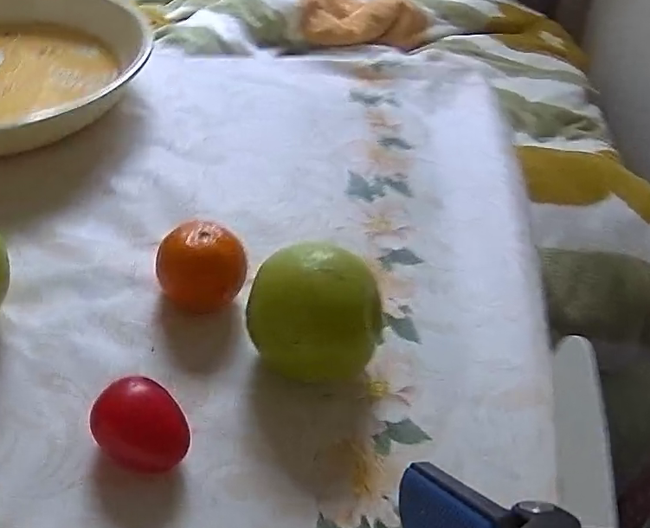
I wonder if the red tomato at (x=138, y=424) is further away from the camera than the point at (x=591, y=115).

No

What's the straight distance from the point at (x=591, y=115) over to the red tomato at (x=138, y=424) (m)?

0.839m

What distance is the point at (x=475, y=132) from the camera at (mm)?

394mm

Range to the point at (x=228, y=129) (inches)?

14.0in

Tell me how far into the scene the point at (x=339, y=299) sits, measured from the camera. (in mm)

224mm

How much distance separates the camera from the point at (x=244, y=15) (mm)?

775mm

